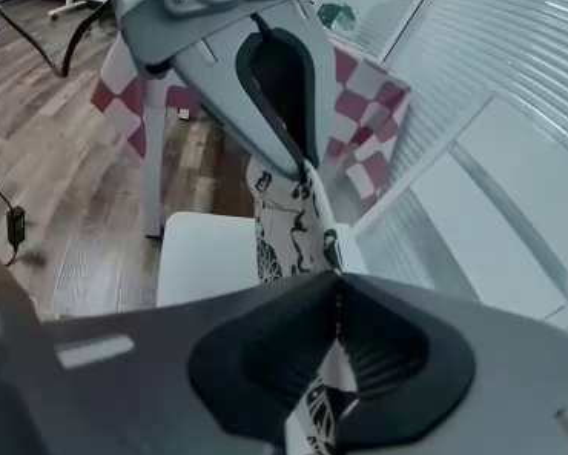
1. The spot at pixel column 375, row 31 — depth?
1: 872 mm 2: 239 mm 3: 567 mm 4: 368 mm
3
2. Work out how far the spot at pixel column 412, row 119 is from the camera's viewpoint.
1: 478 mm 2: 998 mm
1
3. does the spot at pixel column 226, row 165 exceed 500 mm in distance from the camera
1: Yes 2: No
1
4. Do you think the spot at pixel column 461, row 33 or the spot at pixel column 157, row 242 is closer to the camera?
1: the spot at pixel column 461, row 33 2: the spot at pixel column 157, row 242
1
5. Can you see whether the spot at pixel column 459, row 159 or the spot at pixel column 364, row 129 is farther from the camera?
1: the spot at pixel column 364, row 129 2: the spot at pixel column 459, row 159
1
6. Not the pixel distance, the real one: how far is the spot at pixel column 412, row 119 from the spot at pixel column 461, row 33?
1: 153 mm 2: 257 mm
2
